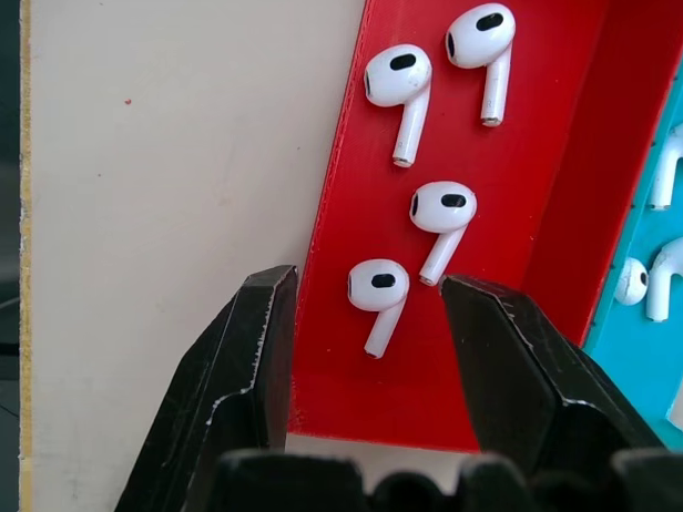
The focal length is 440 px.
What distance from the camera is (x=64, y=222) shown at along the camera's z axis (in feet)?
0.39

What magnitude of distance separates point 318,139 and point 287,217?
0.080ft

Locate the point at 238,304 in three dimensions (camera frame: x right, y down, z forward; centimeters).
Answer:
(-1.8, 0.8, 7.7)

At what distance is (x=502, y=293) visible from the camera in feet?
0.27

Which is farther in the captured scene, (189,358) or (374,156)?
(374,156)

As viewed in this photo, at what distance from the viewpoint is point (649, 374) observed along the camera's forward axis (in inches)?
6.23

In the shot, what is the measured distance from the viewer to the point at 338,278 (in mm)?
133

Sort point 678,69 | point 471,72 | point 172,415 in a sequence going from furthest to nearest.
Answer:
point 471,72
point 678,69
point 172,415

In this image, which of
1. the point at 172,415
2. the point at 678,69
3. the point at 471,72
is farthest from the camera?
the point at 471,72

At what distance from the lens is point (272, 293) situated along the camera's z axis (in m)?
0.08

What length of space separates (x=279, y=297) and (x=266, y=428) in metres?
0.03

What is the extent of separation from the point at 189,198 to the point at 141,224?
0.01 m

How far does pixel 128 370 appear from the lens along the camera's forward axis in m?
0.13

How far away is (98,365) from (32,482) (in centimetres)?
4.4

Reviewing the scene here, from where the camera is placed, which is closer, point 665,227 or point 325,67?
point 325,67

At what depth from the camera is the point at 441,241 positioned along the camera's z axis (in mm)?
130

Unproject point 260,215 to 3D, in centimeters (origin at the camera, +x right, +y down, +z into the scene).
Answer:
(-2.4, -1.2, 12.7)

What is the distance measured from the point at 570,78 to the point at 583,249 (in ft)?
0.17

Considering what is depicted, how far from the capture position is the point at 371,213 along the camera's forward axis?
0.428ft

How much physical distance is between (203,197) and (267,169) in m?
0.02

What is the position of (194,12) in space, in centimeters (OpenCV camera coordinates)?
(-3.9, -6.5, 11.6)

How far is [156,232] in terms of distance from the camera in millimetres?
124

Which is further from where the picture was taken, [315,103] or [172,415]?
[315,103]
